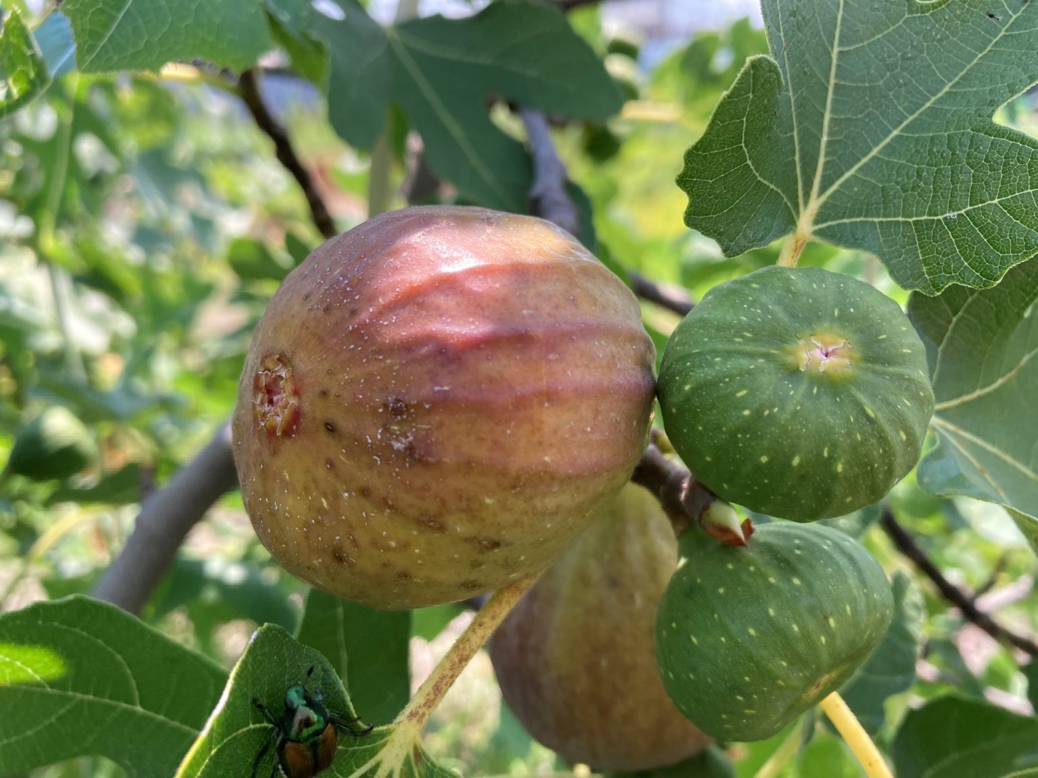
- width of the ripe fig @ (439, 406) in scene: 5 centimetres.
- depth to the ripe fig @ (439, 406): 14 centimetres.
